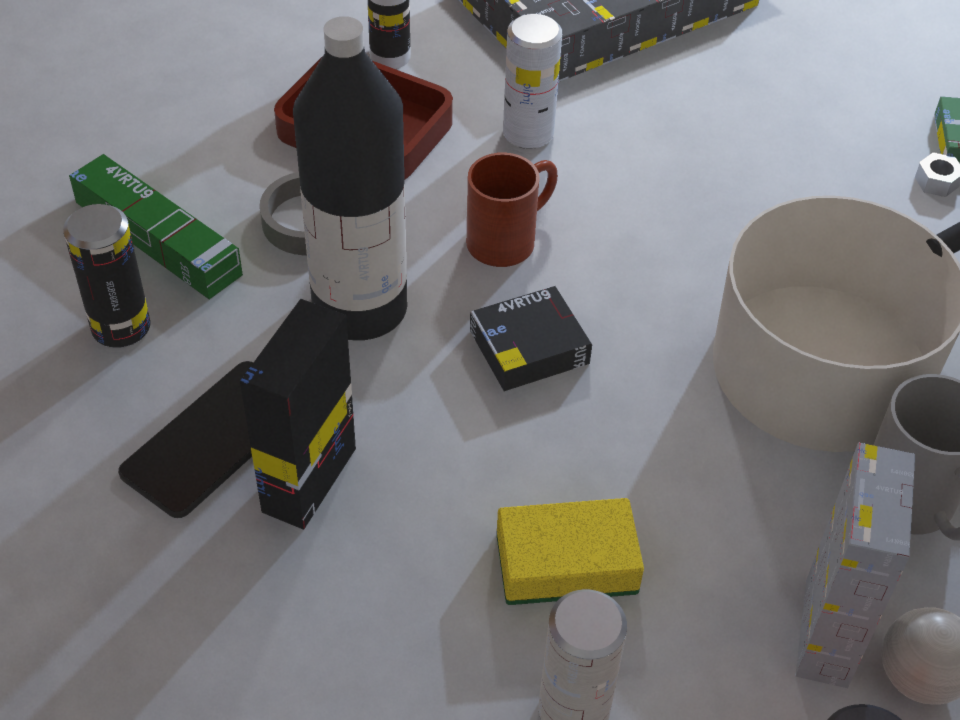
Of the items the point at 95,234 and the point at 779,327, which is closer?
the point at 95,234

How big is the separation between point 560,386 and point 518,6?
0.478 metres

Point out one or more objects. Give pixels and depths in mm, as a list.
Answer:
- phone (193,449): 1200 mm
- bottle (353,185): 1148 mm

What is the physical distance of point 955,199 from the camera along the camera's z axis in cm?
143.2

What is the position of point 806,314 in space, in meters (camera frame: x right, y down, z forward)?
(0.302, -0.042, 1.321)

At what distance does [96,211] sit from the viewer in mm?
1201

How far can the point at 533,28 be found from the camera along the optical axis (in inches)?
54.24

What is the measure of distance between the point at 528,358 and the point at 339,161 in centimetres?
24.9

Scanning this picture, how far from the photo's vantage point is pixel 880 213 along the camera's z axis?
1.261 m

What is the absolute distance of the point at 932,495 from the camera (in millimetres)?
1129

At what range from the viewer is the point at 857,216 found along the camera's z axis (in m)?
1.273

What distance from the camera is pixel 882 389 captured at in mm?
1158

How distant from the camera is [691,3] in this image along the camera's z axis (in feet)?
5.138

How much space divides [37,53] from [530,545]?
0.828 m

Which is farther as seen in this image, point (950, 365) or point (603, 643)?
point (950, 365)

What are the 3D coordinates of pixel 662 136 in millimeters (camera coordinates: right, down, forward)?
(190, -232, 1484)

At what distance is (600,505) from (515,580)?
0.321 ft

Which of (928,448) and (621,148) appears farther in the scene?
(621,148)
